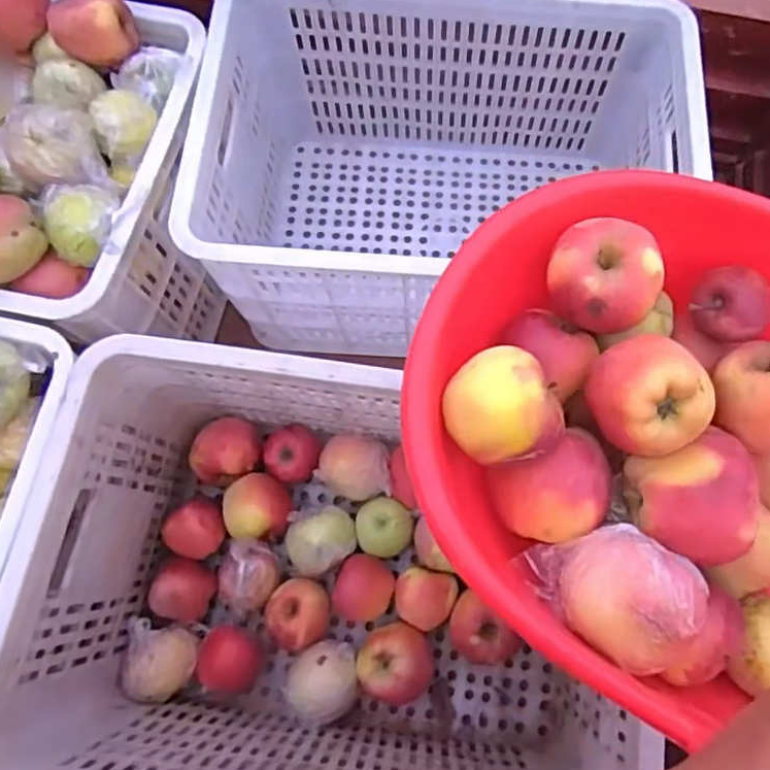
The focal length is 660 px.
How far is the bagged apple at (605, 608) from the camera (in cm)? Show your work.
Edges: (537, 545), (683, 661)
Real size ≈ 11.5 cm
Size in the image = √((683 − 537)² + (661 − 545)²) = 186 px
Depth = focal length × real size ÷ size in the image = 660 × 11.5 ÷ 186 = 40.8 cm
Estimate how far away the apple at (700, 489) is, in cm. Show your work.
Edges: (708, 428), (708, 567)
Real size ≈ 9.2 cm
Size in the image = 567 − 428 = 139 px
Depth = focal length × real size ÷ size in the image = 660 × 9.2 ÷ 139 = 43.7 cm
